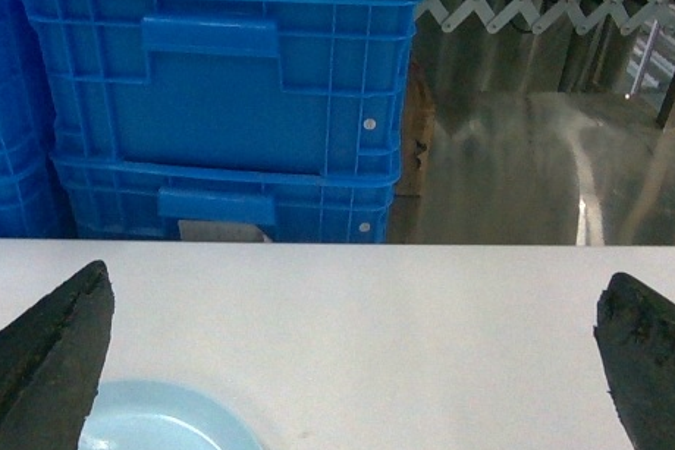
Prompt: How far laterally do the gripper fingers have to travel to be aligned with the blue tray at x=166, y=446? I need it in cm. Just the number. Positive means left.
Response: 9.2

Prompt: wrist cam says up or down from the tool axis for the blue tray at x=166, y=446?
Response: down

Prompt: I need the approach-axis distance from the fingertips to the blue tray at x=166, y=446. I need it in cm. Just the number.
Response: 13.4

